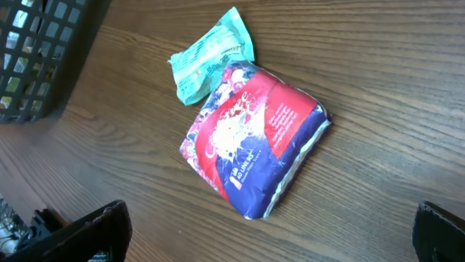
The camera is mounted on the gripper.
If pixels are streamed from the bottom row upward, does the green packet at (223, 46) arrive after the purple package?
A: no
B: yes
B
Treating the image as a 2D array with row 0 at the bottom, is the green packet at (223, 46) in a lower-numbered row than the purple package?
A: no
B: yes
A
